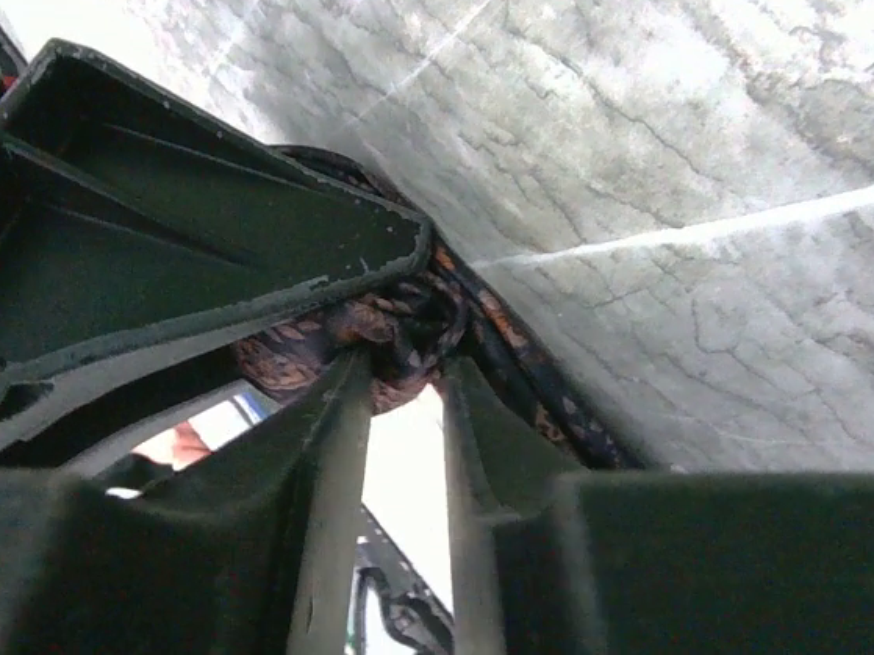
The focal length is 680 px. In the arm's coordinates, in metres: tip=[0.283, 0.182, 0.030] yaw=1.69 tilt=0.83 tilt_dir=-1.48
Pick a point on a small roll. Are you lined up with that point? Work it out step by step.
Small roll: pixel (293, 350)
Going straight down, the gripper lands at: (403, 361)
Gap right in the picture ≈ -0.016 m
Gap up in the picture ≈ 0.005 m
Picture right, in the arm's axes = (cos(yaw), sin(yaw)) = (cos(1.69), sin(1.69)) = (-0.119, 0.993)
Picture up, in the arm's axes = (-sin(yaw), cos(yaw)) = (-0.993, -0.119)
Move = gap right · picture right + gap up · picture up = -0.016 · (-0.119, 0.993) + 0.005 · (-0.993, -0.119) = (-0.003, -0.016) m
New position = tip + move = (0.283, 0.182) + (-0.003, -0.016) = (0.280, 0.166) m
Distance to move = √((-0.003)² + (-0.016)²) = 0.016 m
Lined up (within 0.02 m)? 0.016 < 0.02, so yes
